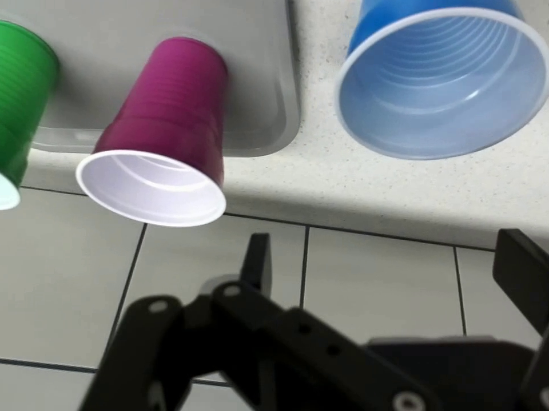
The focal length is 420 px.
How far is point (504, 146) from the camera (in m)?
0.388
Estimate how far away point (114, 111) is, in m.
0.383
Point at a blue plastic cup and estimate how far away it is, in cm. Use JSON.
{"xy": [444, 83], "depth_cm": 23.5}
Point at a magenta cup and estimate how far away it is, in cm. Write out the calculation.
Location: (152, 172)
Opposite edges: (131, 218), (227, 72)
Span in pixels = √((227 − 131)² + (218 − 72)²) = 175 px
Actual span ≈ 13.1 cm
Depth = focal length × actual span ÷ span in pixels = 420 × 13.1 ÷ 175 = 31.4 cm
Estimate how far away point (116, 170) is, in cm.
29.2
